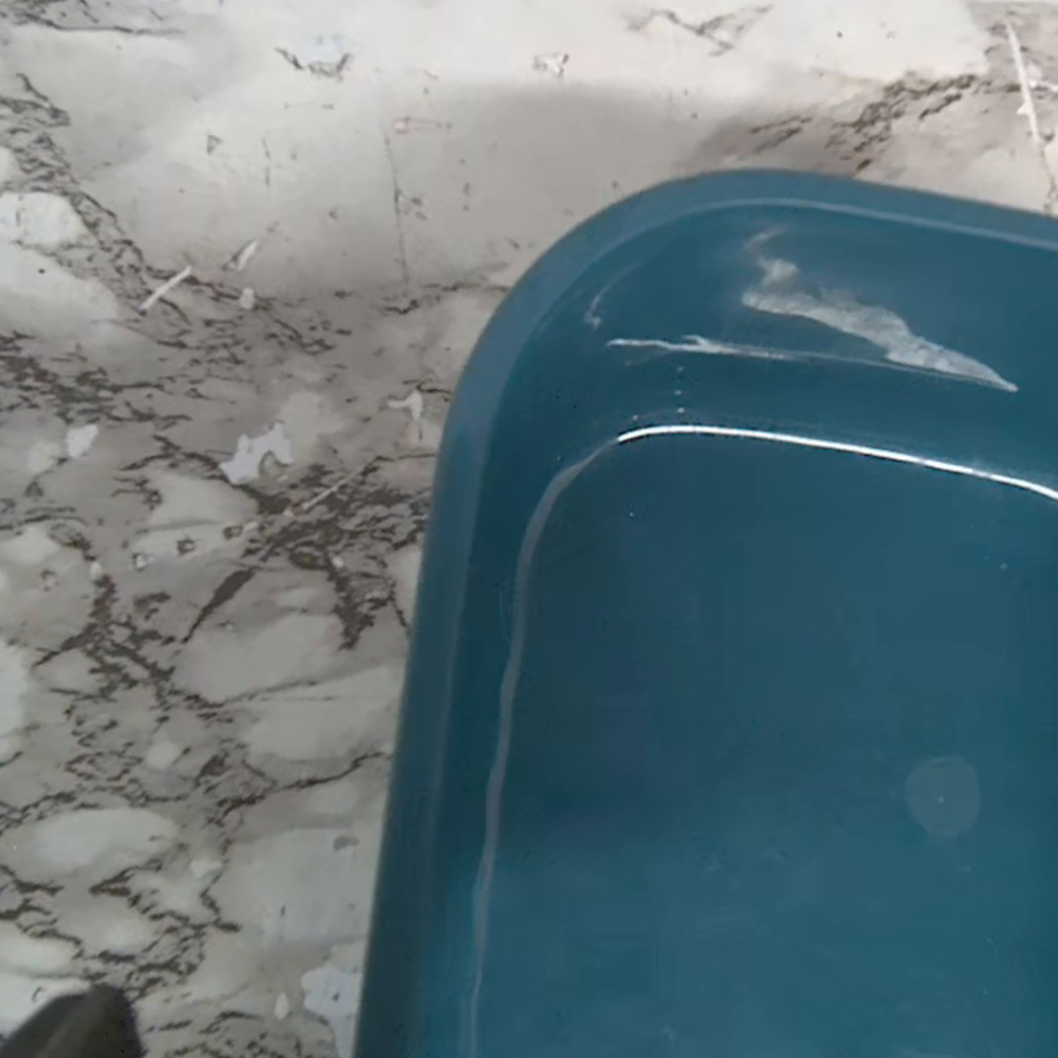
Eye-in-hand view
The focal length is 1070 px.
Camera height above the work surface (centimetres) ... 20
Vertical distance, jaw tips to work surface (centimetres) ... 9
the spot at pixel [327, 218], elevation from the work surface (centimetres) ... 0
